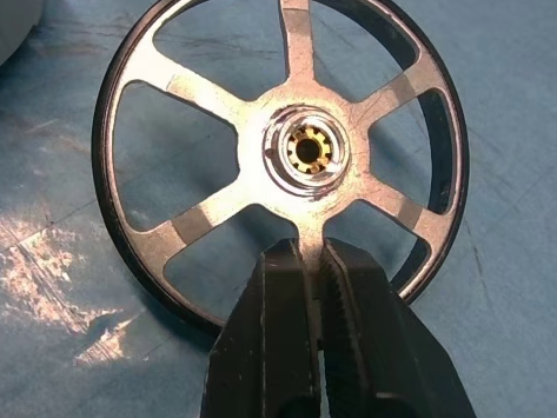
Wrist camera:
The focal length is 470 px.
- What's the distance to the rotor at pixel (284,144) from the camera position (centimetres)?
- 9.7 centimetres
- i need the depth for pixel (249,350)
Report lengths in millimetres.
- 67 millimetres
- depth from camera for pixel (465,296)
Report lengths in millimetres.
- 131 millimetres
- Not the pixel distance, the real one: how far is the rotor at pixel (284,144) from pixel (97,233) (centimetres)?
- 5.0 centimetres
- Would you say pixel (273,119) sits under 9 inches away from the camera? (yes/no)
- yes
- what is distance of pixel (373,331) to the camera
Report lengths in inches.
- 2.7 inches
